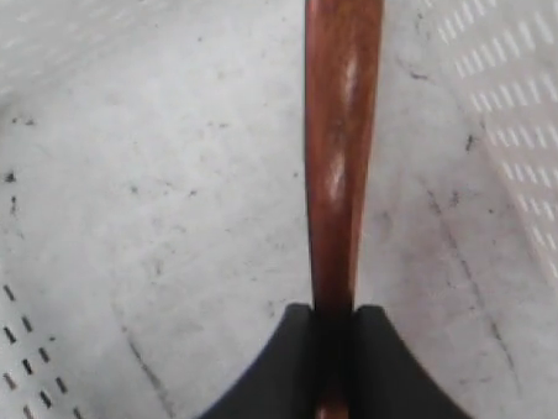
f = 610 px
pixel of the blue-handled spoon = not in this picture
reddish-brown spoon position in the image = (x=340, y=110)
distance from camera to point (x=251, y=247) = 7 in
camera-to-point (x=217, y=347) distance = 7 in
